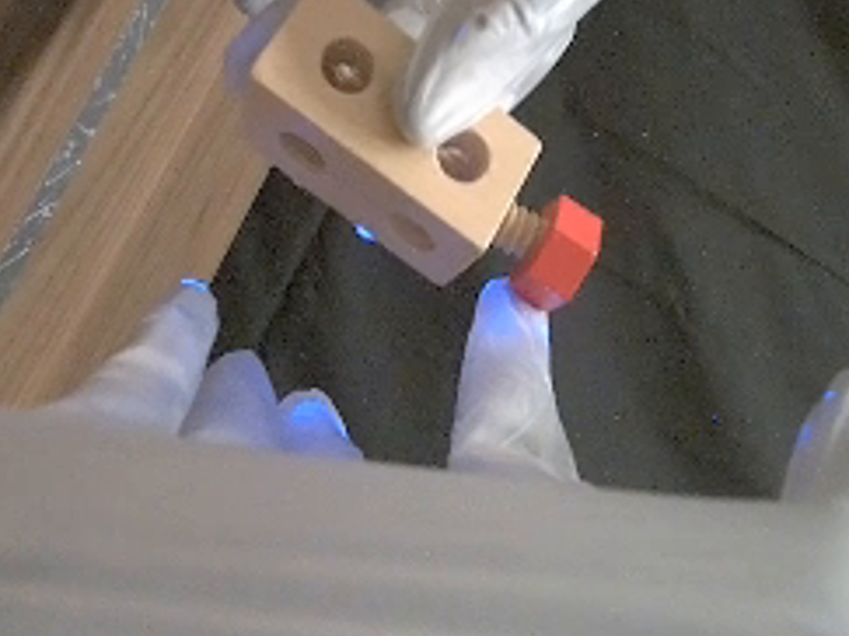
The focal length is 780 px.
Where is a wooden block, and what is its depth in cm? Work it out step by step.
Position in the image: (414, 193)
Endpoints: (269, 42), (499, 225)
Size in the image = √((499 - 269)² + (225 - 42)²) = 294 px
Real size ≈ 6.1 cm
Depth = focal length · real size / size in the image = 780 · 6.1 / 294 = 16.2 cm
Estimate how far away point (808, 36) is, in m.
0.659
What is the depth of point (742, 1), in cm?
65.6
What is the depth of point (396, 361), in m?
0.590
